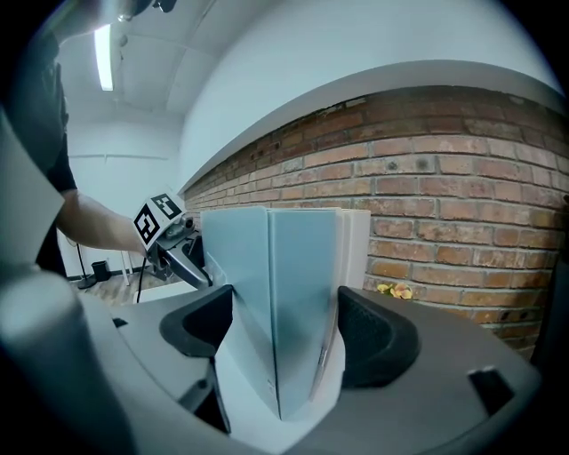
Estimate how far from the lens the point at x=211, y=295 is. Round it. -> Close to 3 inches.
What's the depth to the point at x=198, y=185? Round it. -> It's 57 inches away.
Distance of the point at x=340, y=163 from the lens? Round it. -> The point at x=340, y=163 sits about 16 inches away.
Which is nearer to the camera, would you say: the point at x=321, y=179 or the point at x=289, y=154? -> the point at x=321, y=179
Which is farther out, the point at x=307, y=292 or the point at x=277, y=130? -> The point at x=277, y=130 is deeper.
